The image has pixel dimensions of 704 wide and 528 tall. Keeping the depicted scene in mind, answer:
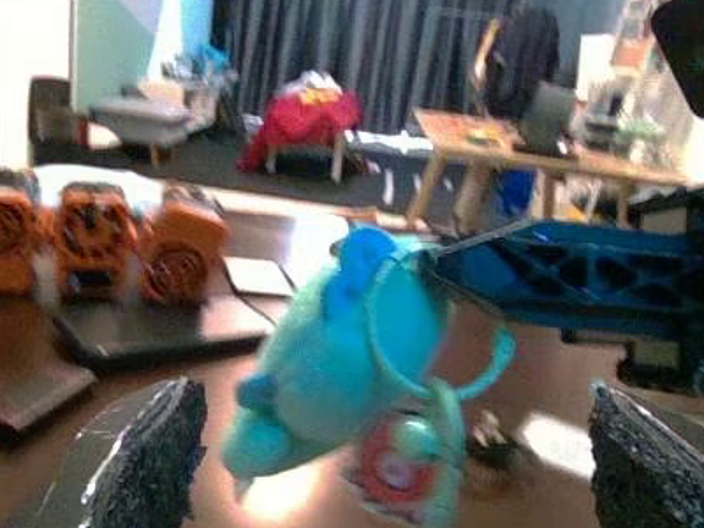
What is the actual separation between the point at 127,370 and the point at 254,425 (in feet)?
1.090

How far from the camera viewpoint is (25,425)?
37.1cm

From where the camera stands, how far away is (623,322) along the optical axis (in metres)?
0.181

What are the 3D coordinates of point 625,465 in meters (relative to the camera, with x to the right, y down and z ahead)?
(0.036, 0.027, 0.097)

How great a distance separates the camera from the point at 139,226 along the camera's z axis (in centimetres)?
58.6

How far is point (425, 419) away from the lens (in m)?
0.173

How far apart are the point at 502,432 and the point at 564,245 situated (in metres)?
0.332

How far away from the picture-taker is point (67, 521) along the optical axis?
7.2 centimetres

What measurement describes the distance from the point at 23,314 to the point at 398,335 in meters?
0.461

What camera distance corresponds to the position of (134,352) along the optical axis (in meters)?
0.487

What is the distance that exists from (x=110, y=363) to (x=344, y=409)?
0.347m

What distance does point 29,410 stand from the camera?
384 millimetres

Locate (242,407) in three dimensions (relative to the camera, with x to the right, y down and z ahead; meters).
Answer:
(-0.029, 0.037, 0.182)

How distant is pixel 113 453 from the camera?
0.273 feet

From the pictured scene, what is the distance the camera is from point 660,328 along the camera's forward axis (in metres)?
0.183

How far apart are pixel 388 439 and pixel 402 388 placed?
0.015m

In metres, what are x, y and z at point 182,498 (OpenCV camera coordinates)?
(-0.025, 0.034, 0.101)
